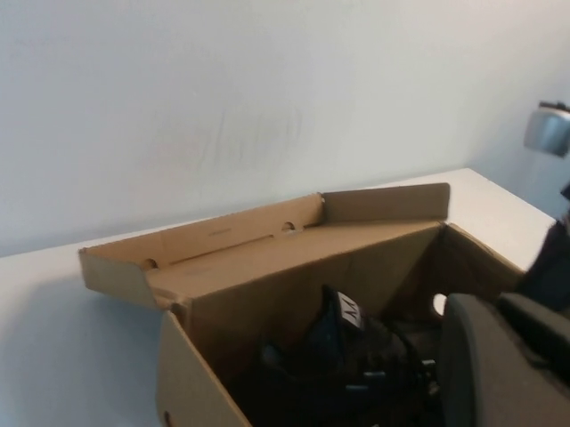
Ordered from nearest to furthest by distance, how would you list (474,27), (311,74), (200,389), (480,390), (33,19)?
(480,390) < (200,389) < (33,19) < (311,74) < (474,27)

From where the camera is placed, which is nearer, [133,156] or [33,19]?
[33,19]

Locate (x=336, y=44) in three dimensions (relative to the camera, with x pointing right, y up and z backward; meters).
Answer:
(0.067, 0.225, -0.676)

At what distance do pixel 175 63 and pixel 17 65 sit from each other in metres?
0.156

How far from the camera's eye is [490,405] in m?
0.069

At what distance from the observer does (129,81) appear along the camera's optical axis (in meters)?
0.575

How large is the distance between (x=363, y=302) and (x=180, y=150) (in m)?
0.293

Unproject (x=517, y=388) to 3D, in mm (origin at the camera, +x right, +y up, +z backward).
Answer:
(32, -22, -74)

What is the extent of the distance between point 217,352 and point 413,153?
544mm

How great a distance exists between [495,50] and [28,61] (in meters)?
0.648

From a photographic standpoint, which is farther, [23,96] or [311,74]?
[311,74]

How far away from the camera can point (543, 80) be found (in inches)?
36.24

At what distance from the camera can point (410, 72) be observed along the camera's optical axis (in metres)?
0.763

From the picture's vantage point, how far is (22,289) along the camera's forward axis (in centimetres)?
56.1

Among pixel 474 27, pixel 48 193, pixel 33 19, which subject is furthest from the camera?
pixel 474 27

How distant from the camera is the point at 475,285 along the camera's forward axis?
0.536 meters

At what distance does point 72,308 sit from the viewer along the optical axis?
0.549 metres

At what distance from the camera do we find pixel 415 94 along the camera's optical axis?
0.794 meters

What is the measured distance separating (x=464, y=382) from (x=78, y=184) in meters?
0.585

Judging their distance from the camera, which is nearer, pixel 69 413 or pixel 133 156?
pixel 69 413

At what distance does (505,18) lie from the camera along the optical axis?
789mm

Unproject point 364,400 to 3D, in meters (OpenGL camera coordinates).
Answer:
(0.065, -0.139, -0.428)

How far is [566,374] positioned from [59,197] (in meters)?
0.606
